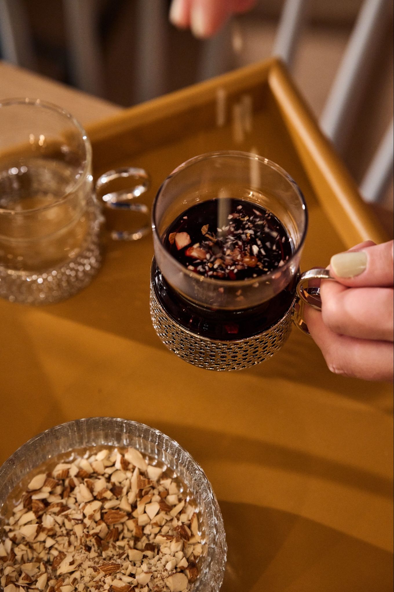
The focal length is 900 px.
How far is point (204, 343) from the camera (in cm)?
42.0
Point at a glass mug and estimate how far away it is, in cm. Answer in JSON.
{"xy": [222, 297], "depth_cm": 39.5}
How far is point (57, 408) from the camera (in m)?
0.472
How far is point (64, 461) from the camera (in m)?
0.456
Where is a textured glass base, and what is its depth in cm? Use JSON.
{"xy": [218, 348], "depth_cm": 42.0}
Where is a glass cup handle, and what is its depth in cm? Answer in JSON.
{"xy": [126, 198], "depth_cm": 52.3}
